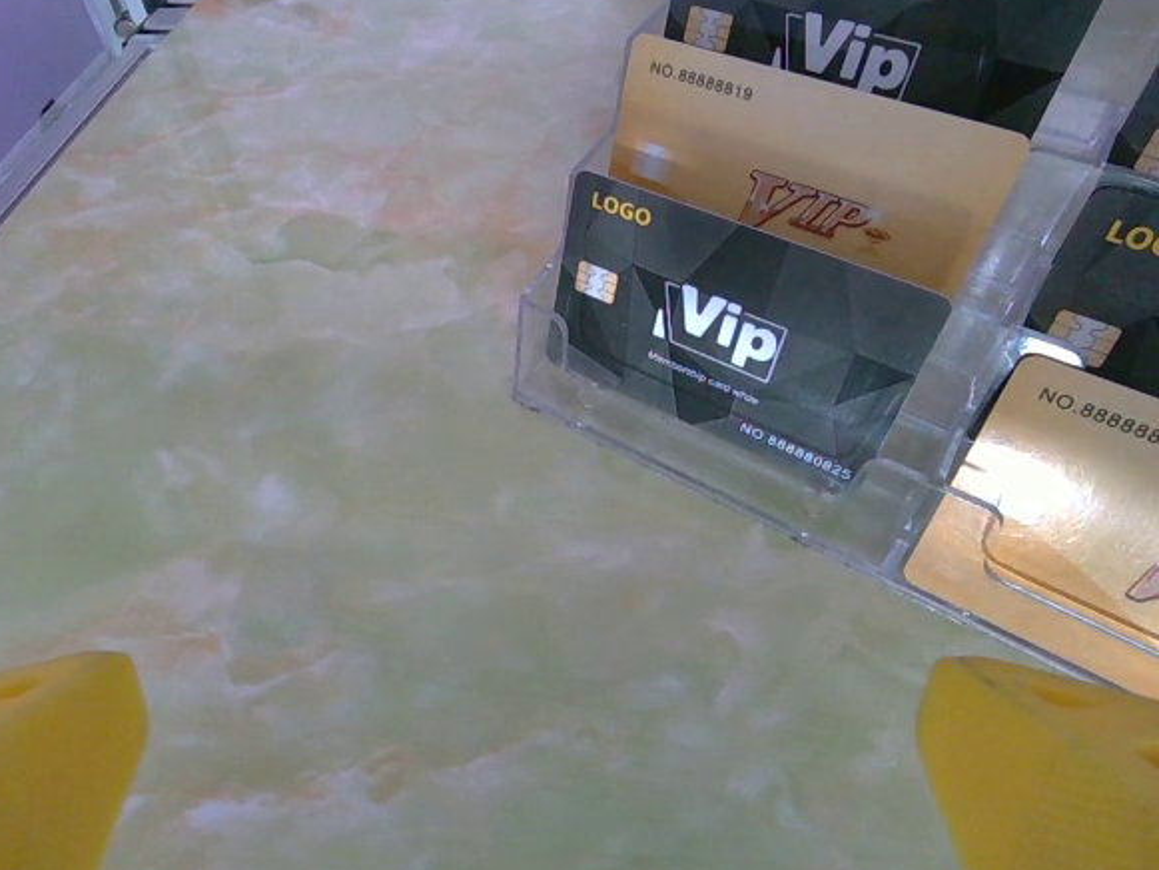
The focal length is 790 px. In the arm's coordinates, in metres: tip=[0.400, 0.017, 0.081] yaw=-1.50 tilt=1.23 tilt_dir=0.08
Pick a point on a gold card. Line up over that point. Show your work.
Gold card: pixel (820, 170)
Going straight down, the gripper lands at: (539, 802)
Gap right in the picture ≈ 0.062 m
Gap up in the picture ≈ 0.110 m
Picture right, in the arm's axes = (cos(yaw), sin(yaw)) = (cos(-1.50), sin(-1.50)) = (0.071, -0.997)
Picture up, in the arm's axes = (-sin(yaw), cos(yaw)) = (0.997, 0.071)
Move = gap right × picture right + gap up × picture up = 0.062 × (0.071, -0.997) + 0.110 × (0.997, 0.071) = (0.114, -0.054) m
New position = tip + move = (0.400, 0.017) + (0.114, -0.054) = (0.514, -0.037) m
Length of the move = √(0.114² + (-0.054)²) = 0.126 m
Lined up to begin with (within 0.02 m)? 0.126 ≥ 0.02, so no
